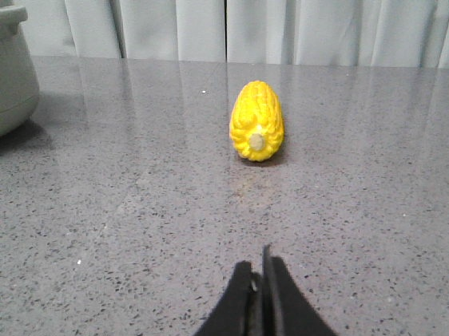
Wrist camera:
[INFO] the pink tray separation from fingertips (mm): Not in view
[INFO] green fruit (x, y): Can't see any green fruit
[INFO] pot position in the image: (x=13, y=71)
